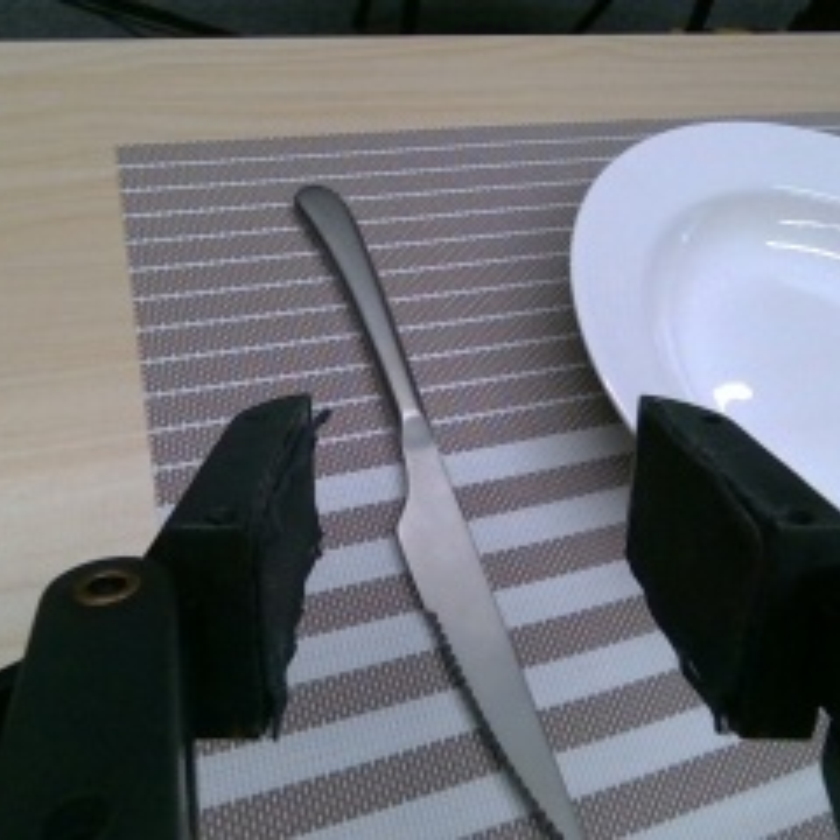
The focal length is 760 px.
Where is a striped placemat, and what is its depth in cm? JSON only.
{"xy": [379, 768], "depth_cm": 18.8}
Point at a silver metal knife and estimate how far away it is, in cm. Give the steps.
Position in the image: (442, 554)
Edges: (396, 528), (456, 506)
Apparent span = sqrt((456 - 396)**2 + (528 - 506)**2) = 64 px
Physical span ~ 1.9 cm
Depth = focal length * physical span / apparent span = 760 * 1.9 / 64 = 22.6 cm
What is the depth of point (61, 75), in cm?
30.0
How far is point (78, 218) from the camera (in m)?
0.26
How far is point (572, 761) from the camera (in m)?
0.20
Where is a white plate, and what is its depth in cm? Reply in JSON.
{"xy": [813, 292], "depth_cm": 29.7}
